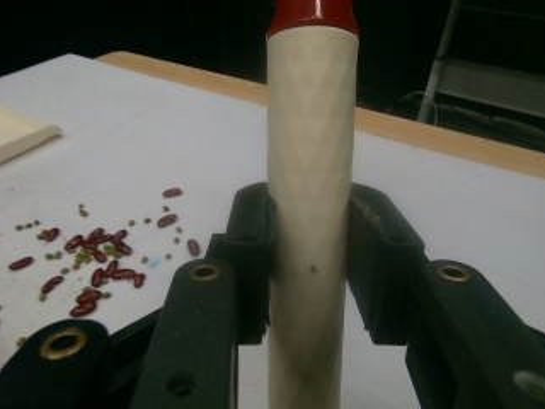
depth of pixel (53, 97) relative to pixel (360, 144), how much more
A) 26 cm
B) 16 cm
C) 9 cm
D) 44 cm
C) 9 cm
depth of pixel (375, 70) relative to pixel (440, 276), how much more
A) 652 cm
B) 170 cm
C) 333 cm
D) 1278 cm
B) 170 cm
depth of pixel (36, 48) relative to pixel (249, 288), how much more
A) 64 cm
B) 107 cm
B) 107 cm
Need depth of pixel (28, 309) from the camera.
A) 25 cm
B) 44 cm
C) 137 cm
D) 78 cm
A) 25 cm
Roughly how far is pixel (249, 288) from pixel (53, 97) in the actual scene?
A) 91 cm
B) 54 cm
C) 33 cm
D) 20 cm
B) 54 cm
